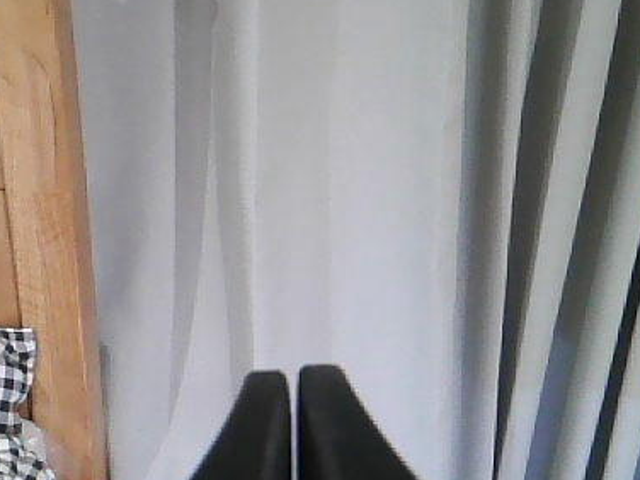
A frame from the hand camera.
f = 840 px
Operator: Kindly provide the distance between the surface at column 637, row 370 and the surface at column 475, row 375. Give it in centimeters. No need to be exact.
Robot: approximately 23 cm
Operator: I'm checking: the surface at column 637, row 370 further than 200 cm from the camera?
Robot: no
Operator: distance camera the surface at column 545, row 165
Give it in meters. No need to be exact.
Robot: approximately 1.02 m
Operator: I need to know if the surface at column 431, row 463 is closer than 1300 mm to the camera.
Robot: yes
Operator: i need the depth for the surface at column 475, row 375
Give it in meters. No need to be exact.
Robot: approximately 1.04 m
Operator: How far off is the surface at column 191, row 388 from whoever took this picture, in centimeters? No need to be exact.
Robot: approximately 97 cm
